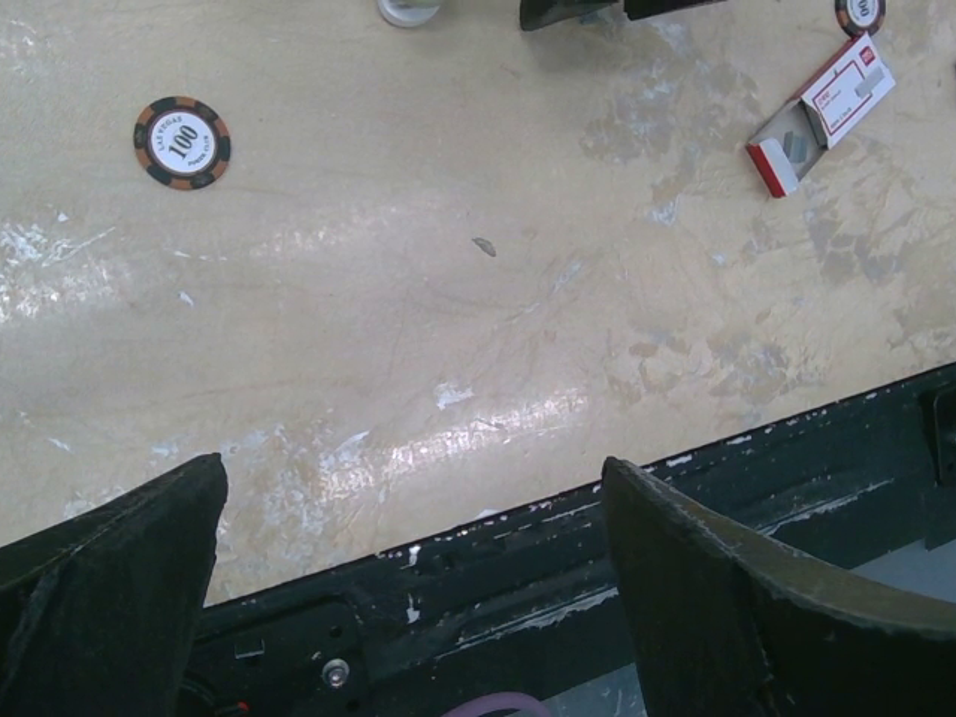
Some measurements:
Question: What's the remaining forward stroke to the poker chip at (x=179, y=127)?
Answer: 0.183 metres

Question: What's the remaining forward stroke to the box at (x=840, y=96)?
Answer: 0.298 metres

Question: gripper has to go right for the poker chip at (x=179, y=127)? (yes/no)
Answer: no

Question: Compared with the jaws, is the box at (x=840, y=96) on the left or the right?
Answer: right

